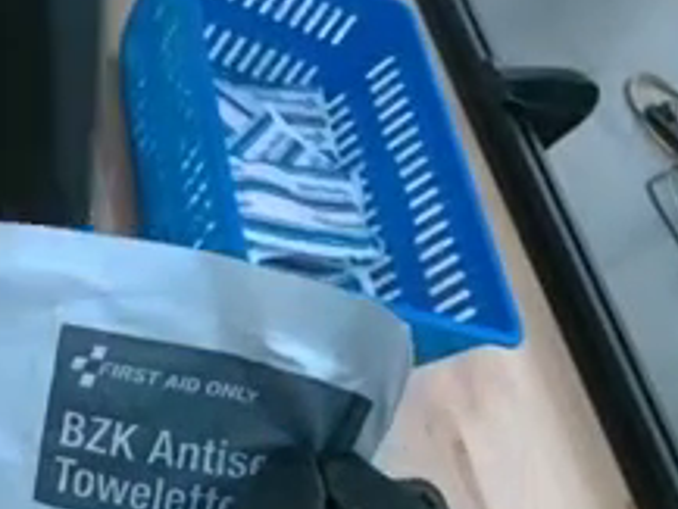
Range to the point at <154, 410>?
about 10.5 centimetres

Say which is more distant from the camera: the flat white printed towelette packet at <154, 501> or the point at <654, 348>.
the point at <654, 348>

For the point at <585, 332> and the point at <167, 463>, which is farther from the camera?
the point at <585, 332>

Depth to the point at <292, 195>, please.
about 35.5 centimetres

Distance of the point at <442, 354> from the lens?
about 31.7 centimetres

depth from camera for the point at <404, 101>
about 37.8 centimetres

